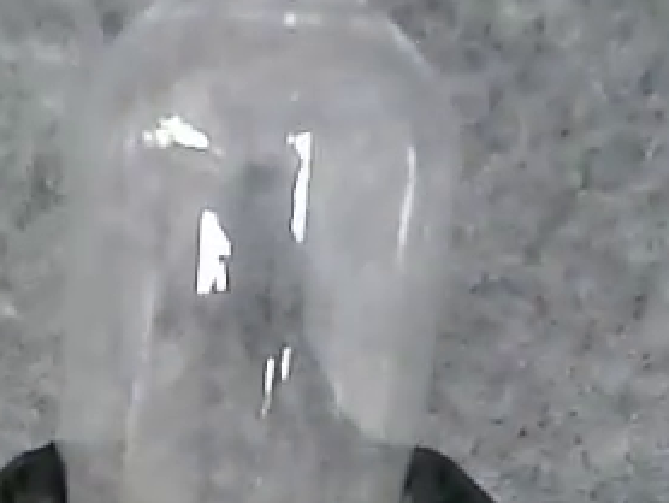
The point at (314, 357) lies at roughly 5 in from the camera.
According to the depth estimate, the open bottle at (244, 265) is 5 in from the camera.
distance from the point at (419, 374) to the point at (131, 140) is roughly 2 in
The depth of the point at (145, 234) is 5 in.
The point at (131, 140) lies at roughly 5 in from the camera.
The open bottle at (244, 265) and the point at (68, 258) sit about 1 in from each other.
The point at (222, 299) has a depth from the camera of 5 in.
